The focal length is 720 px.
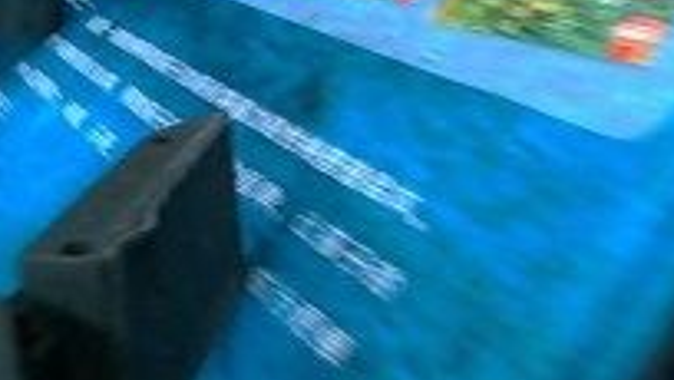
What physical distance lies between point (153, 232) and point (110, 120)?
9.1 cm

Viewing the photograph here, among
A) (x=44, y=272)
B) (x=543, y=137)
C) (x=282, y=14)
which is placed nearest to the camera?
(x=44, y=272)

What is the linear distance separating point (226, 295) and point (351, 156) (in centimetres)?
2.6

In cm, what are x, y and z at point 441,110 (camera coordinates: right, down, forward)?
(1.5, -1.1, 10.1)

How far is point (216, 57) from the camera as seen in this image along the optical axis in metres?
0.15

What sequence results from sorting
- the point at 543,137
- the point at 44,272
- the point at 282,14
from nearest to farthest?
the point at 44,272, the point at 543,137, the point at 282,14

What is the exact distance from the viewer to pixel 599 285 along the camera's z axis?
74mm

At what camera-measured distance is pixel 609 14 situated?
9.5 centimetres

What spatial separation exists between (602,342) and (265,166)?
60mm

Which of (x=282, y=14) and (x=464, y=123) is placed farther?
(x=282, y=14)

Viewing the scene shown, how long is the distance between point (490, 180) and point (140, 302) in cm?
4.3

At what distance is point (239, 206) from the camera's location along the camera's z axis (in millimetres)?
111

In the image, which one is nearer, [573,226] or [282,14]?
[573,226]

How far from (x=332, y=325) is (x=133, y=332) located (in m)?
0.03

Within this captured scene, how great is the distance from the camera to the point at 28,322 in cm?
7.1

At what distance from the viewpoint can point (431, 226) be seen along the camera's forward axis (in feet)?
0.30

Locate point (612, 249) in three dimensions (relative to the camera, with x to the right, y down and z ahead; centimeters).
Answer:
(3.0, 0.7, 7.6)

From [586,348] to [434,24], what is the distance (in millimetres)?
63

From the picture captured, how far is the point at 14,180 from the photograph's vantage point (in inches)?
6.55

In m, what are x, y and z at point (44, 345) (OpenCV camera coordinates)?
(-0.026, 0.014, 0.069)

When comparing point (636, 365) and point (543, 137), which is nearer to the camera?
point (636, 365)

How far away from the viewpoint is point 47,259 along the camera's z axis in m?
0.07

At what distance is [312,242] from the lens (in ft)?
0.32
